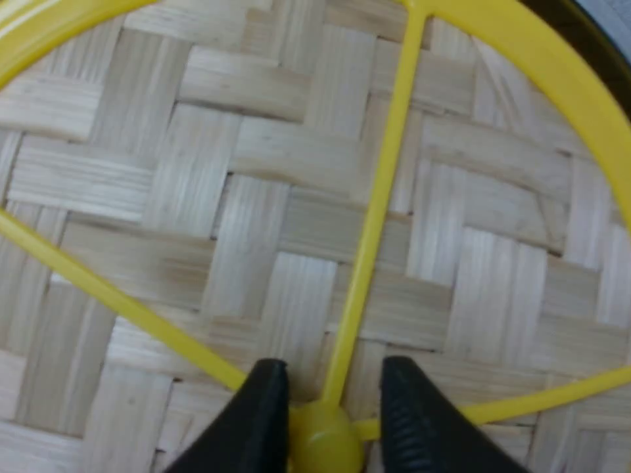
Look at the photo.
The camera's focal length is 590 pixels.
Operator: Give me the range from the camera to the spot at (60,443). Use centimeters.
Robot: Roughly 10.8 cm.
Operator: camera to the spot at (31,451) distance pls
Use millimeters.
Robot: Roughly 107 mm.
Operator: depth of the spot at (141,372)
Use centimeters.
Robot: Roughly 11.1 cm.
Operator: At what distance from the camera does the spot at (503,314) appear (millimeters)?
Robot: Roughly 125 mm.
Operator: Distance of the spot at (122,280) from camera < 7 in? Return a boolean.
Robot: True
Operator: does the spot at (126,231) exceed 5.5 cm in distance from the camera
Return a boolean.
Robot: True
